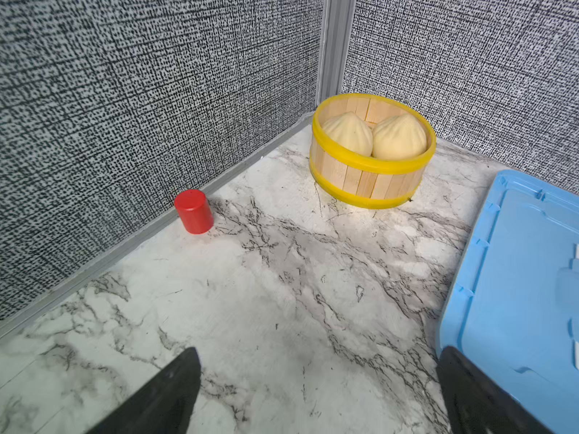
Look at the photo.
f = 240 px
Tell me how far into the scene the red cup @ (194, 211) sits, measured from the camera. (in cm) 25.3
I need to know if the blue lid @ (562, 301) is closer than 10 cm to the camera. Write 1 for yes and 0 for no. 0
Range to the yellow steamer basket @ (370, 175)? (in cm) 27.1
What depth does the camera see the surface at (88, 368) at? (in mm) 199
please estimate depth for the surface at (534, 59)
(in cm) 32.3
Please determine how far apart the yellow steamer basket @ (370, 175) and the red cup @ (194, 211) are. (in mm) 191
